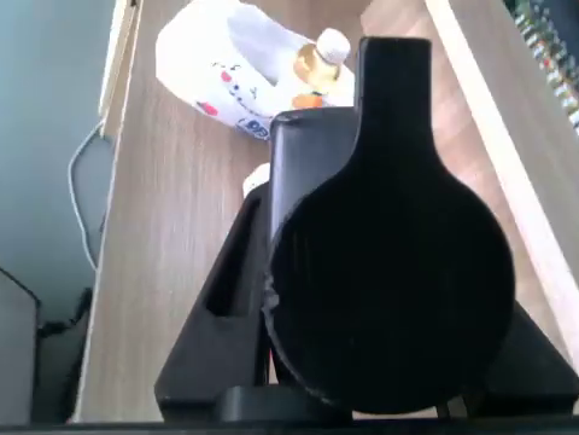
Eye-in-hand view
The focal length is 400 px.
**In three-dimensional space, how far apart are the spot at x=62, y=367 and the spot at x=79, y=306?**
Around 0.146m.

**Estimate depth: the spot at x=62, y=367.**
Roughly 0.918m.

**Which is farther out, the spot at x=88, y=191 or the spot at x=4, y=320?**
The spot at x=88, y=191, it's more distant.

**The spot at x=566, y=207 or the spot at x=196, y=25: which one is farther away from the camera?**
It would be the spot at x=196, y=25.

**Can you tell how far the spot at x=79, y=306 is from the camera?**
I'd say 0.994m.

